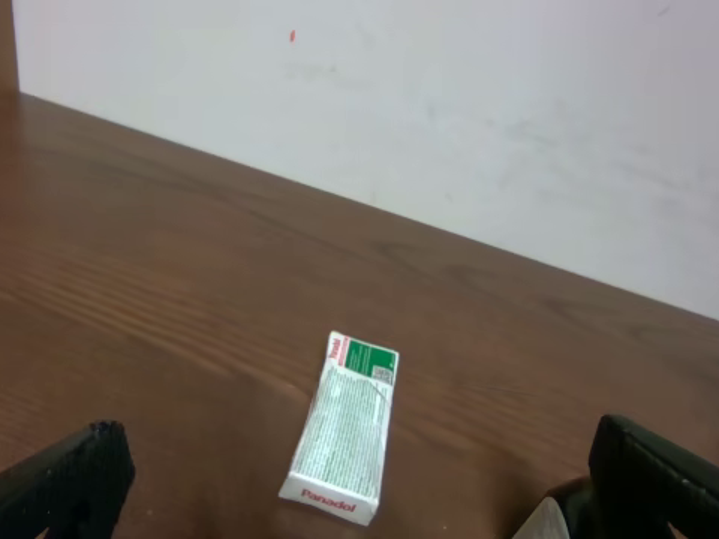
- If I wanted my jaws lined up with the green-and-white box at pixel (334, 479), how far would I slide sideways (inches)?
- Left by 0.3in
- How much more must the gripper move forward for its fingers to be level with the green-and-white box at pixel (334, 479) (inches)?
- 4.2in
